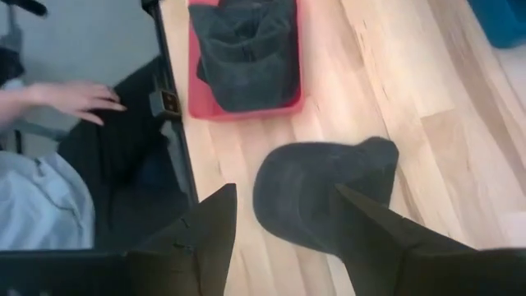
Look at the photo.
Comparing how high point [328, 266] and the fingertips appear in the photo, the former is lower.
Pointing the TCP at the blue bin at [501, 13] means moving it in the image up.
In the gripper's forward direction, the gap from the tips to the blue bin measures 26.1 cm.
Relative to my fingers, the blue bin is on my right.
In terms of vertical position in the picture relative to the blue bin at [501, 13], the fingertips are further down.
